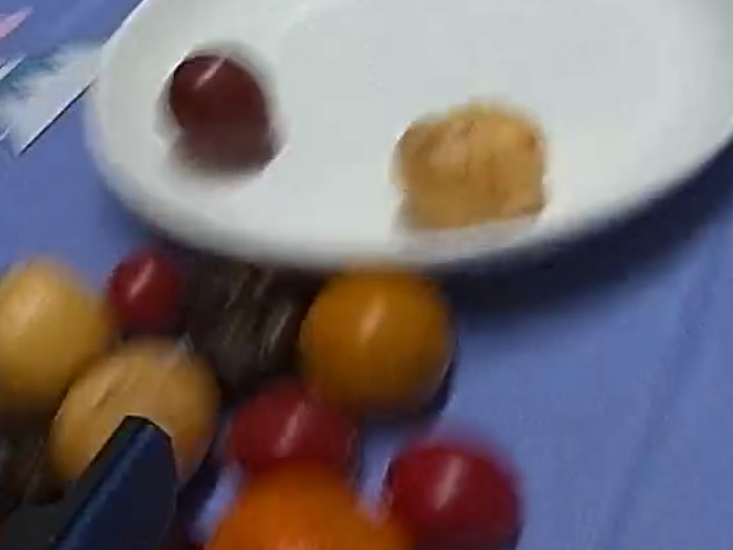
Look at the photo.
Q1. the depth at the tan round fruit? Use cm.
A1. about 22.5 cm

Q2. Is the dark red plum's width under 6 cm? Return a boolean.
A2. true

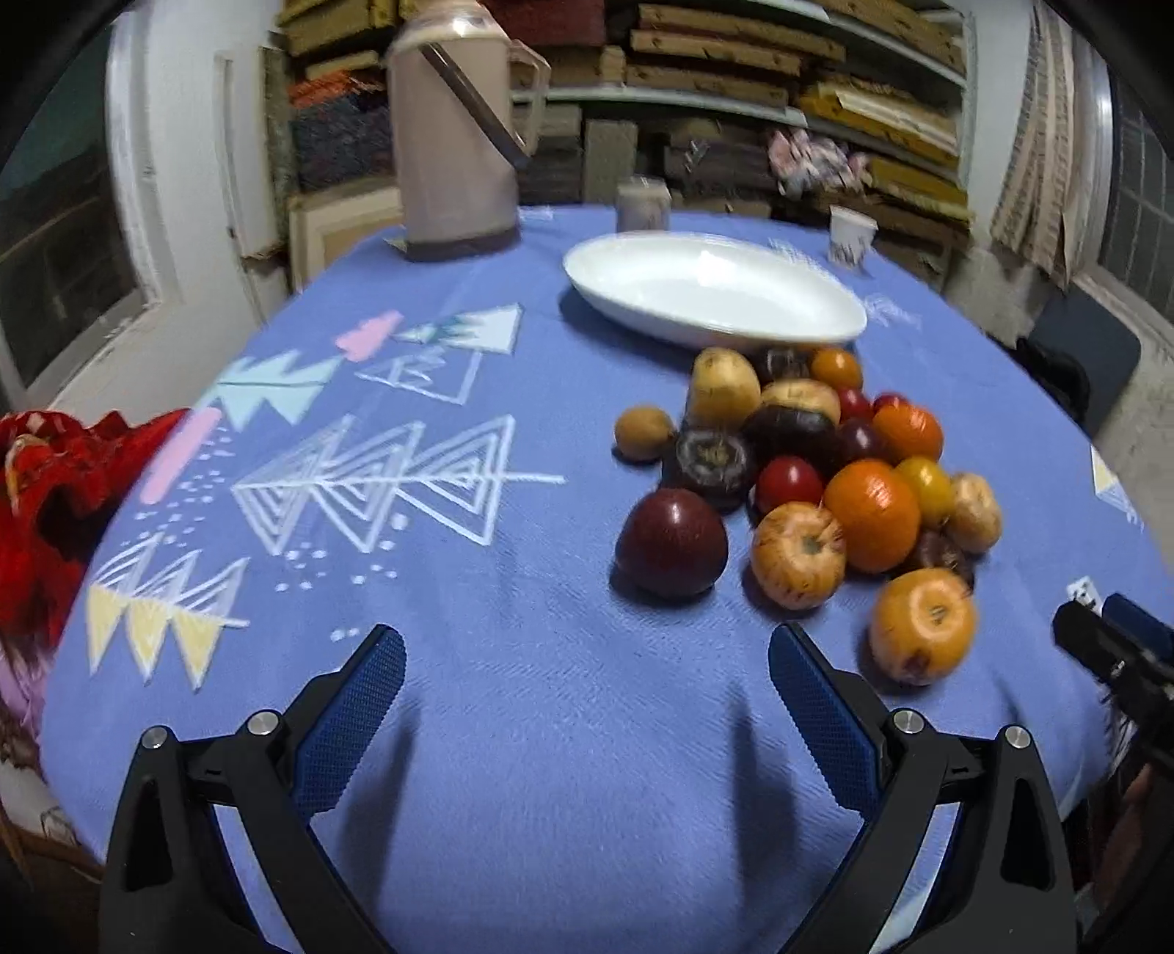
Q3. the depth at the orange fruit? Use cm.
A3. about 11.8 cm

